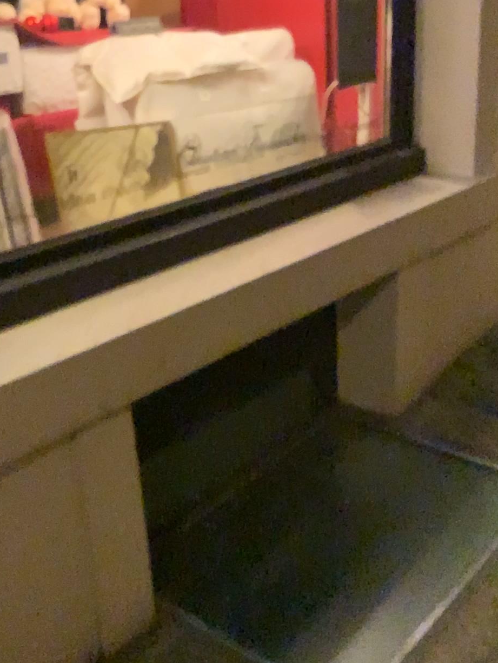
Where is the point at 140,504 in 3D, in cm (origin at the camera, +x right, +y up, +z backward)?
(-26, -42, -211)

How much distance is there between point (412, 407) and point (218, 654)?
3.58ft

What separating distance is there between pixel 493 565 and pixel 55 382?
1111 mm

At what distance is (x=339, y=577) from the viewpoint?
1988mm

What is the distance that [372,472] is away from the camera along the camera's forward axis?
2.37m

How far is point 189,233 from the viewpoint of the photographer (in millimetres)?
2024

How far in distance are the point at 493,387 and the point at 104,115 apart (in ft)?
4.61

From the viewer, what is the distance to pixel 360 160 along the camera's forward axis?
255 centimetres

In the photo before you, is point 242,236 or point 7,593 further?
point 242,236

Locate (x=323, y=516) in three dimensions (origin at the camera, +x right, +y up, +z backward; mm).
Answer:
(186, -464, -2190)

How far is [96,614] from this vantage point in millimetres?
1733

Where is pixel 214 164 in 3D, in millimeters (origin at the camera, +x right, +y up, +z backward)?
(-96, 457, -2412)

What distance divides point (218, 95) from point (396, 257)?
0.66 meters

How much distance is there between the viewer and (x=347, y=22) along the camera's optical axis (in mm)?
2766

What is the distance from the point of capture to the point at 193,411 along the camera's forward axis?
7.22 feet

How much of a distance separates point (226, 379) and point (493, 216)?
1138mm

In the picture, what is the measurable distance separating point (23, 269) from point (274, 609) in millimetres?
907

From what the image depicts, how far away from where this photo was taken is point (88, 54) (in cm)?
250

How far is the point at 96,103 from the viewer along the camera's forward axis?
2.53 m
